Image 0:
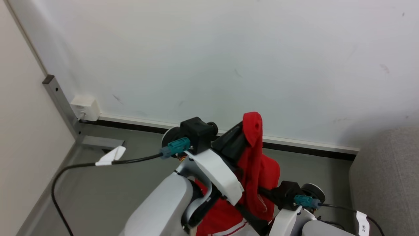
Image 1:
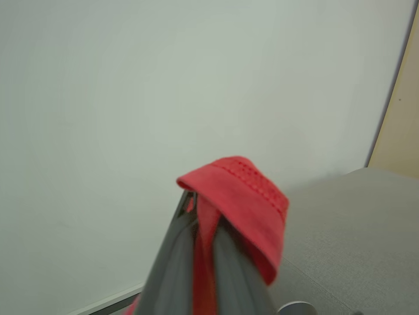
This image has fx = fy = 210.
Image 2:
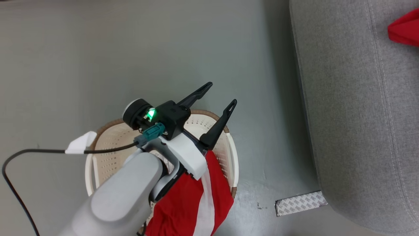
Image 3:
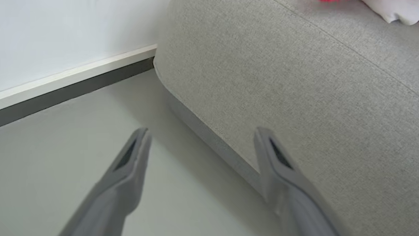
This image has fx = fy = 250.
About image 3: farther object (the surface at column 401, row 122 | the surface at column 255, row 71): the surface at column 255, row 71
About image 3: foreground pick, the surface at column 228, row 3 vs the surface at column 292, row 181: the surface at column 292, row 181
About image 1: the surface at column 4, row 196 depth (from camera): 15.9 inches
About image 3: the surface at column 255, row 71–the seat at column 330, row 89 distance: 3.7 inches
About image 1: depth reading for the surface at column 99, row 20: 16.8 inches
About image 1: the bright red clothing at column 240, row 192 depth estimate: 3.2 inches
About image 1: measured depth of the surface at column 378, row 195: 30.6 inches
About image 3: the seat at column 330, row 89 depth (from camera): 11.7 inches
